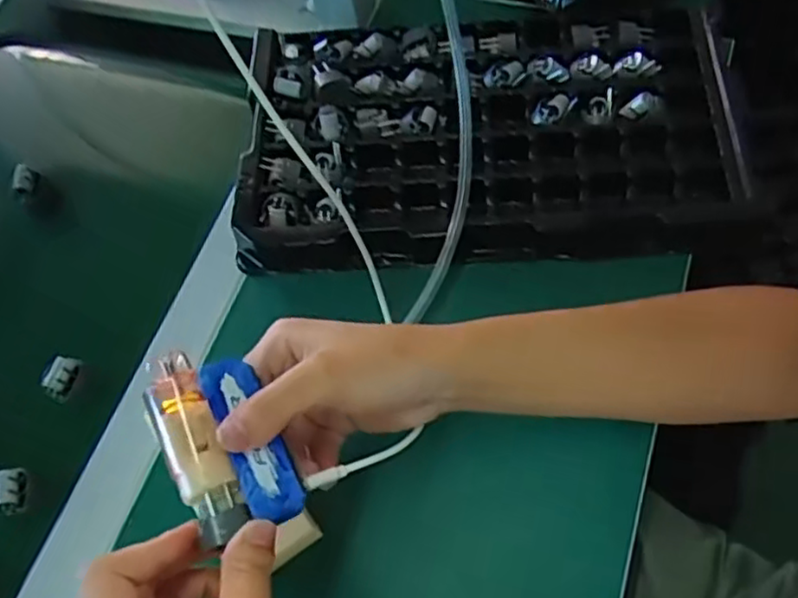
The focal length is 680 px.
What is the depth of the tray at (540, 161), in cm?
50.3
